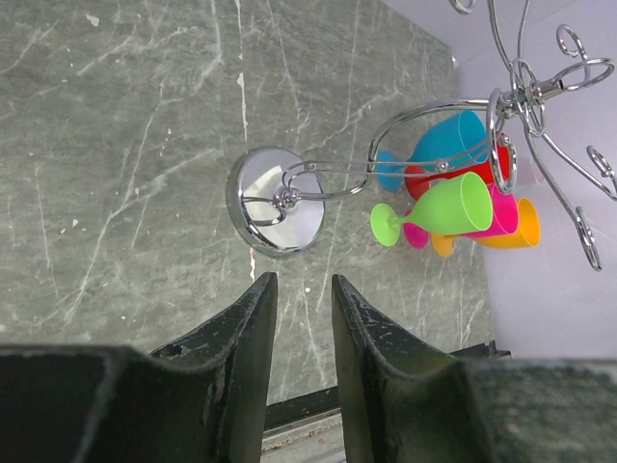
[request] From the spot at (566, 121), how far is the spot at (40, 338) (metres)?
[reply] The distance of the spot at (566, 121) from the spot at (40, 338) is about 0.936 metres.
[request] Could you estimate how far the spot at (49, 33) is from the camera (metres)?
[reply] The distance between the camera and the spot at (49, 33) comes out to 0.368 metres.
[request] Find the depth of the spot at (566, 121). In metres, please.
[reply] The spot at (566, 121) has a depth from the camera of 0.763 metres.
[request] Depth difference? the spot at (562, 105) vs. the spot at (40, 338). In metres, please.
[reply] The depth gap between the spot at (40, 338) and the farther spot at (562, 105) is 0.447 metres.
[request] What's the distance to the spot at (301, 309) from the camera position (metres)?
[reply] The spot at (301, 309) has a depth from the camera of 0.501 metres.
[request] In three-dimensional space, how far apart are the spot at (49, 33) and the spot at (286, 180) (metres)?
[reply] The Euclidean distance from the spot at (49, 33) to the spot at (286, 180) measures 0.290 metres.
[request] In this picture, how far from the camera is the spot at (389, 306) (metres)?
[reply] The picture puts the spot at (389, 306) at a depth of 0.616 metres.
